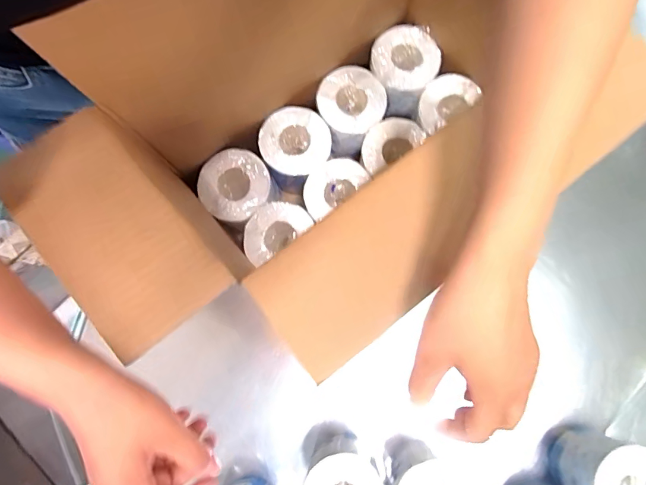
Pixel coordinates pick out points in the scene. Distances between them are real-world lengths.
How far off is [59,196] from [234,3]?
0.226 meters

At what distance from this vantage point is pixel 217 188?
0.563m

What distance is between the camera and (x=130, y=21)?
1.100 ft

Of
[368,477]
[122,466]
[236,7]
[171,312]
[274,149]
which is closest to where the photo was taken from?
[122,466]

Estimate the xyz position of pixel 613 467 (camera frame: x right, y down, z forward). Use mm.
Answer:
(348, 269, 492)

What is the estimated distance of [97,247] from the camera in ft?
1.096

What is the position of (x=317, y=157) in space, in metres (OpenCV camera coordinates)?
(-0.007, -0.118, 0.579)

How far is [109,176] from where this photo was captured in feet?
1.117

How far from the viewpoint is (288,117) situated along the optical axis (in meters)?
0.583

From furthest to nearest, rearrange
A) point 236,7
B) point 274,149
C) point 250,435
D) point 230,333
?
point 230,333
point 250,435
point 274,149
point 236,7

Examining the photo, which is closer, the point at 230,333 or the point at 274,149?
the point at 274,149

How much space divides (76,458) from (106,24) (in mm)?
606

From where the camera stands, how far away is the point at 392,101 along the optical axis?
24.28 inches

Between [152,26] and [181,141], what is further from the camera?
[181,141]

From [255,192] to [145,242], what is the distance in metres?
0.238

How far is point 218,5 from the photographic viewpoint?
373 millimetres

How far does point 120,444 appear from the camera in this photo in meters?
0.278

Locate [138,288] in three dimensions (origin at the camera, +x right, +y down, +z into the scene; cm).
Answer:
(-14.5, 3.6, 33.4)

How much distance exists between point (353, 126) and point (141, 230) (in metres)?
0.345

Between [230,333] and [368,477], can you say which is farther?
[230,333]

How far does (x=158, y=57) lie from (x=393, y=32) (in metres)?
0.348

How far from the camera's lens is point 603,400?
0.638 meters

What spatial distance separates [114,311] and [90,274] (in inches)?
1.37
